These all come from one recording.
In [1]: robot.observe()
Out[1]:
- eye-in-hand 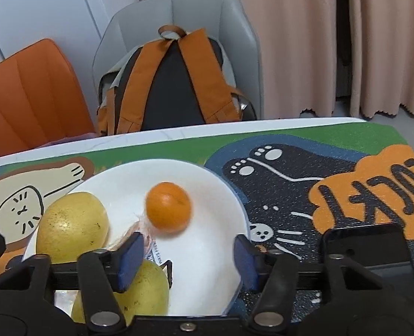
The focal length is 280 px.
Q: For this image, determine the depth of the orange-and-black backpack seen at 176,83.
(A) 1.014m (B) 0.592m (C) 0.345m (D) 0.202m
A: (B)
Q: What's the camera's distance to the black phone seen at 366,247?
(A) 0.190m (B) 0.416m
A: (A)
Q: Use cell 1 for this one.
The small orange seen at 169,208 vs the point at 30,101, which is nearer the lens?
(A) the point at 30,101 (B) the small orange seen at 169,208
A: (B)
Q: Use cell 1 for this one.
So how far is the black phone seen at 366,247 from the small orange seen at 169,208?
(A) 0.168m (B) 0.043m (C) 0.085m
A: (A)
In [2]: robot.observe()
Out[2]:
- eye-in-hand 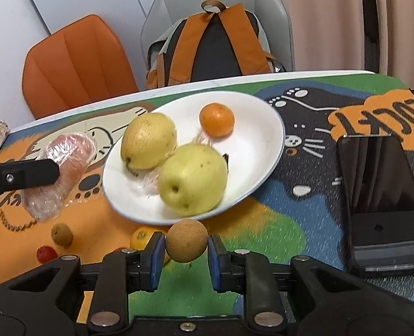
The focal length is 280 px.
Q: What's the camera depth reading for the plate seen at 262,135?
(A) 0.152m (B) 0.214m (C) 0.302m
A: (C)
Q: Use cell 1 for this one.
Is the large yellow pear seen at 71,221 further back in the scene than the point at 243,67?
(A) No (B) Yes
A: (A)
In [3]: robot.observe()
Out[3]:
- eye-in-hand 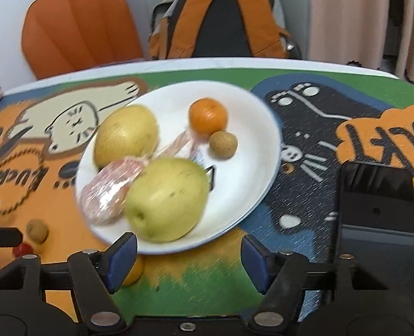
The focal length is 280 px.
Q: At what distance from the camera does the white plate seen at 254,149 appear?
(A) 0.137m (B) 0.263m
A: (B)
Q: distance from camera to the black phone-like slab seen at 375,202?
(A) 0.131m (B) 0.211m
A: (B)
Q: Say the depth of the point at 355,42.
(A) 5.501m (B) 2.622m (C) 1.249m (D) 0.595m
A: (C)
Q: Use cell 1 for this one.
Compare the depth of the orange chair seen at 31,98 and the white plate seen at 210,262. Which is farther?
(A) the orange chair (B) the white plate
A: (A)
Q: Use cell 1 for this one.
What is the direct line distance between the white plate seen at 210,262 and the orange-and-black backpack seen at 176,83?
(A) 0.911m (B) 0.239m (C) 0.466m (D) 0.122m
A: (C)
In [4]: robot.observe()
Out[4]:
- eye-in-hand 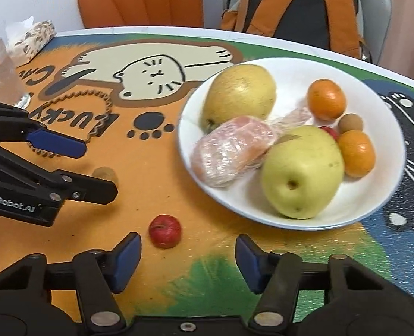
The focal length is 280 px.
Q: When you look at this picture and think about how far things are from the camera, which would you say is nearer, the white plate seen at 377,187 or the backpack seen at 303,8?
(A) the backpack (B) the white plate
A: (B)
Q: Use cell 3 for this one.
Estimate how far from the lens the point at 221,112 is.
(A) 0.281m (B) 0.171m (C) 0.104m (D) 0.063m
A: (A)
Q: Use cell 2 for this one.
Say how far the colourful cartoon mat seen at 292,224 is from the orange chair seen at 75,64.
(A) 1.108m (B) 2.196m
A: (A)
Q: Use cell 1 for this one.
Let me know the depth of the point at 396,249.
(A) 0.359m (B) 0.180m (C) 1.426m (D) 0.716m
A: (B)
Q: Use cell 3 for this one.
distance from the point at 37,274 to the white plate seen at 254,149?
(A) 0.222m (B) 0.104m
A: (A)
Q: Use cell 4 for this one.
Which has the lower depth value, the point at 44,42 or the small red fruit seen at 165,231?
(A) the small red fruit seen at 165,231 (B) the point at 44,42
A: (A)
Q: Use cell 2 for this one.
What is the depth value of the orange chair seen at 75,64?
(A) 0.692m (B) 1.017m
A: (B)
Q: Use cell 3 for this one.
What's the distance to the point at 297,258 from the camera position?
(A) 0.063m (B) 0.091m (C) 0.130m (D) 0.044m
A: (B)
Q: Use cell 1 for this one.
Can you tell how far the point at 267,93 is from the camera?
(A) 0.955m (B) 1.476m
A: (B)
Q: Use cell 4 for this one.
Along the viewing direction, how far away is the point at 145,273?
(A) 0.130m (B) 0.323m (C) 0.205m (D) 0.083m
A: (C)
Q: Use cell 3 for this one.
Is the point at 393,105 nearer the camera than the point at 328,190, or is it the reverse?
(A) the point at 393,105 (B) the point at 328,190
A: (B)
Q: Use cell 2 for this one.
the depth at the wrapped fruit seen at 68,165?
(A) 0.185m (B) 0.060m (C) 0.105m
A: (A)
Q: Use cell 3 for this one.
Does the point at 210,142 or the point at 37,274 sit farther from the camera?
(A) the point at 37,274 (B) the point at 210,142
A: (B)
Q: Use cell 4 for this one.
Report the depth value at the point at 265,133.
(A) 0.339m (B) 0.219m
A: (B)
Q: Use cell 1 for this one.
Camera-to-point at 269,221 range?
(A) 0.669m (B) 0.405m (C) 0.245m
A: (C)
